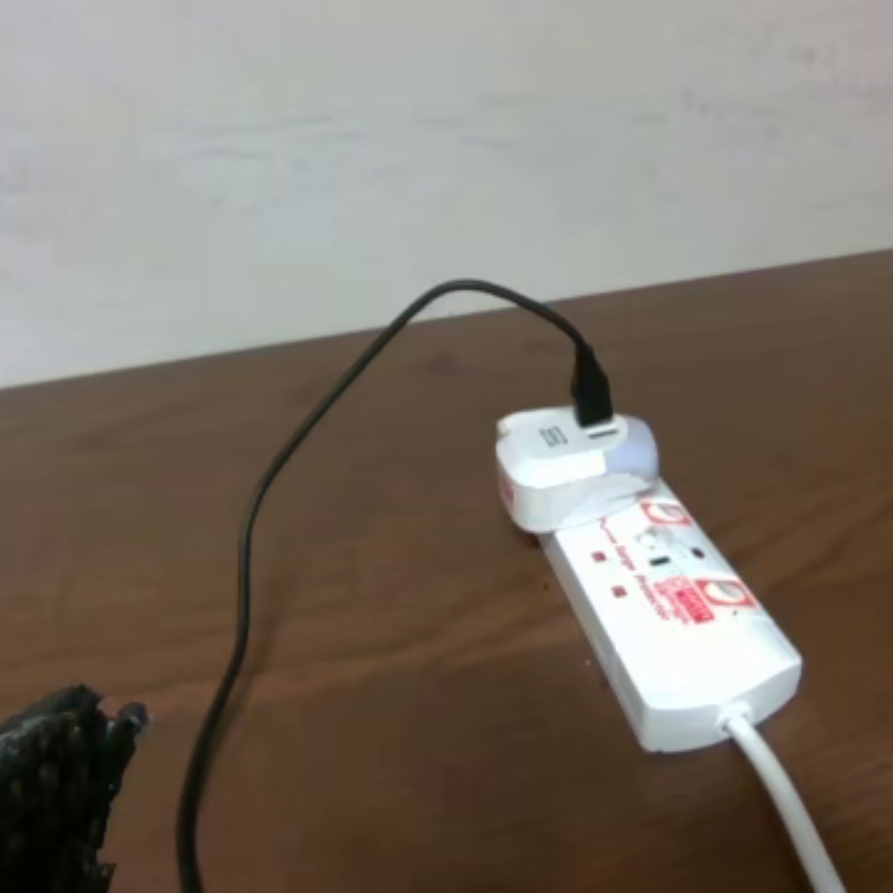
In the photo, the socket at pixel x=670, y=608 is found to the right of the gripper.
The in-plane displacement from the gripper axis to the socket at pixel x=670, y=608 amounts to 0.069 m to the right and 0.111 m down.
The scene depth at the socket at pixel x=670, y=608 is 0.302 m.
